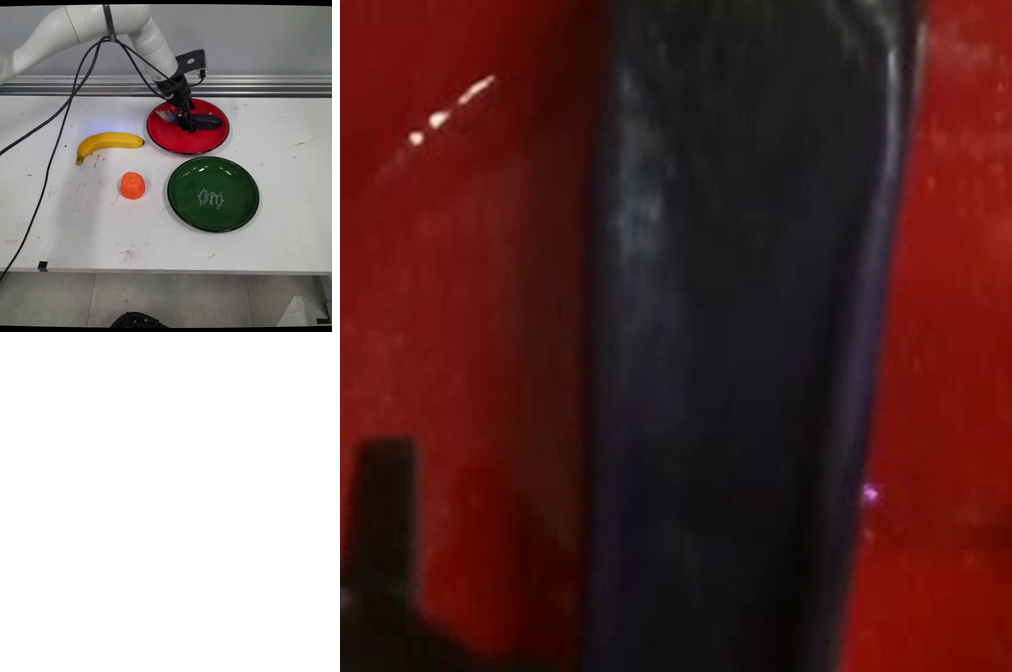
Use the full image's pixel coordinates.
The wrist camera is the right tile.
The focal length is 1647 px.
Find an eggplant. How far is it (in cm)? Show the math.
Pixel: (745, 255)
Edges: (587, 278), (884, 301)
Size in pixels = sqrt((884 - 587)**2 + (301 - 278)**2) = 298 px
Real size ~ 3.4 cm
Depth = focal length * real size / size in pixels = 1647 * 3.4 / 298 = 18.8 cm
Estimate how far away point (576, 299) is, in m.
0.228
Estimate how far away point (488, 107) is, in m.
0.231
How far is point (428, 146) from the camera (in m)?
0.231
